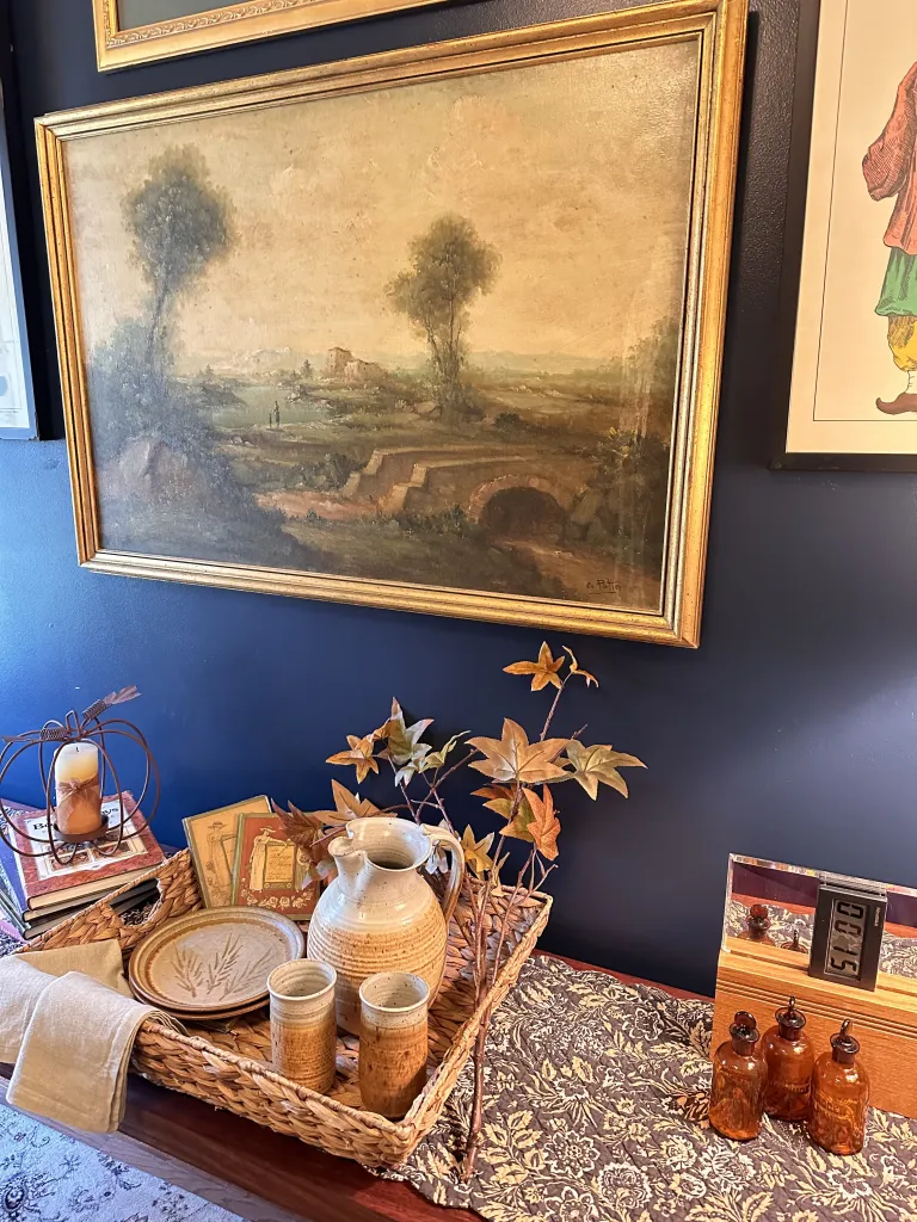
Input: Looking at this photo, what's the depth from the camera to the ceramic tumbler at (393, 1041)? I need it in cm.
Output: 100.2 cm.
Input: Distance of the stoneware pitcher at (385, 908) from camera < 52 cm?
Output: Nope.
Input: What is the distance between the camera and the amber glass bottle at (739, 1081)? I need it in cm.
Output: 102.6 cm.
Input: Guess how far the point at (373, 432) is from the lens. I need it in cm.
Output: 128.6 cm.
